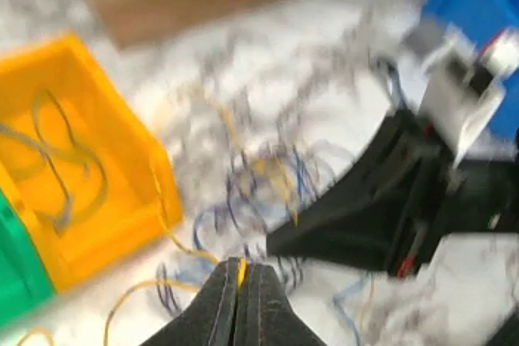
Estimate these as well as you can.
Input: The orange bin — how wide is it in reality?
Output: It's about 12 centimetres across.
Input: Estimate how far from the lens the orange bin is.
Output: The orange bin sits about 52 centimetres away.
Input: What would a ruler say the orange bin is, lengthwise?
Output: It's about 18 centimetres long.
